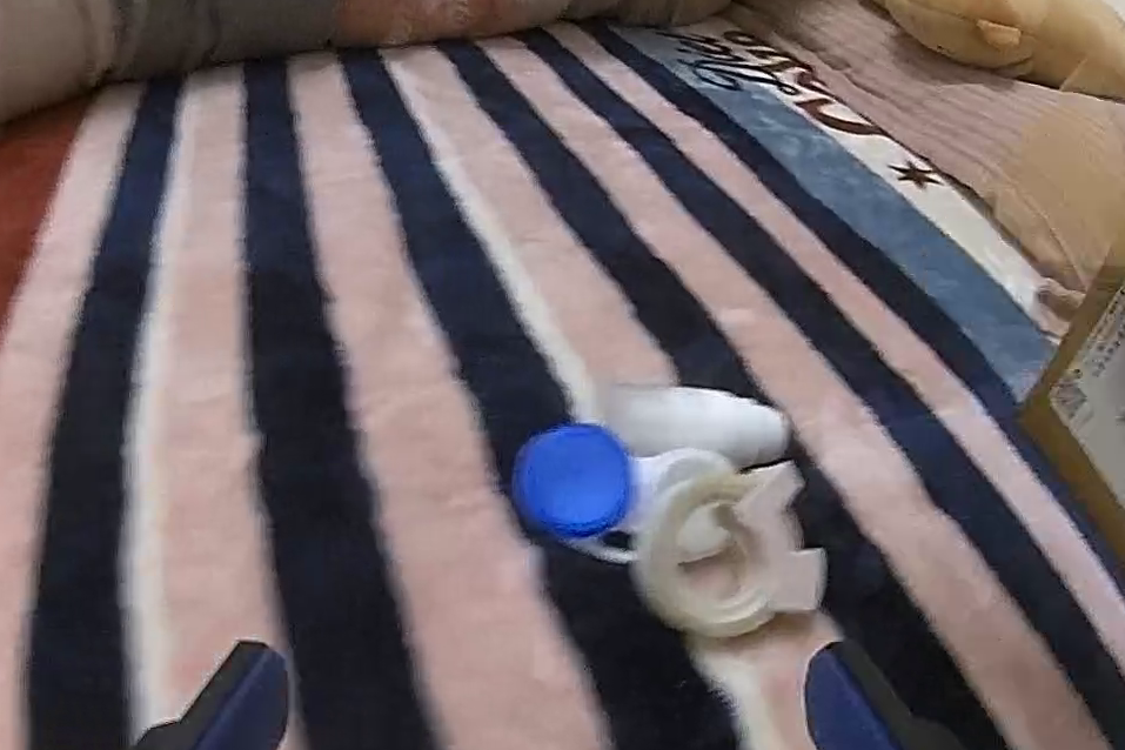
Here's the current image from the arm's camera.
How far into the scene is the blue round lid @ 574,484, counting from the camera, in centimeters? 19.0 cm
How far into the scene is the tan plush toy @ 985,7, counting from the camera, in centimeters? 36.8 cm
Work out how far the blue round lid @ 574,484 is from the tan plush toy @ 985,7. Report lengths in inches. 18.7 in
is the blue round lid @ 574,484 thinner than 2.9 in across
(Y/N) Y
